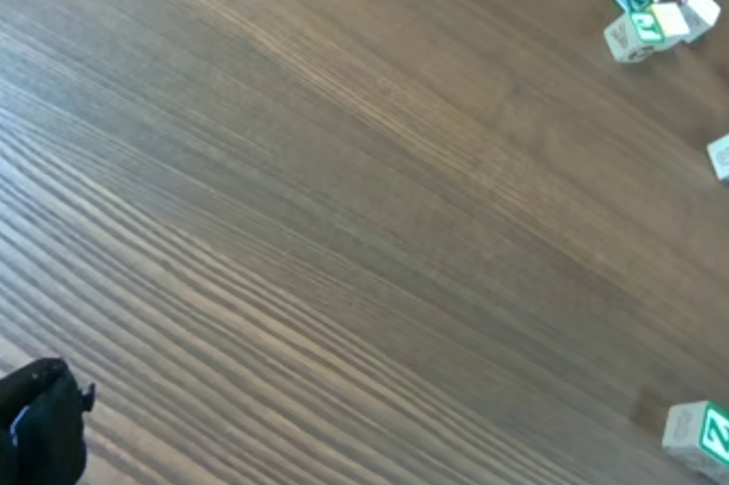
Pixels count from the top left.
How much should the claw move across and up or down to aim at the green cube near [708, 438], in inches? Roughly is fine.
right: 7 inches / down: 10 inches
Along the tool's pointing axis, how far past the tip is the green cube near [708, 438], in inches? Roughly is fine.
roughly 9 inches
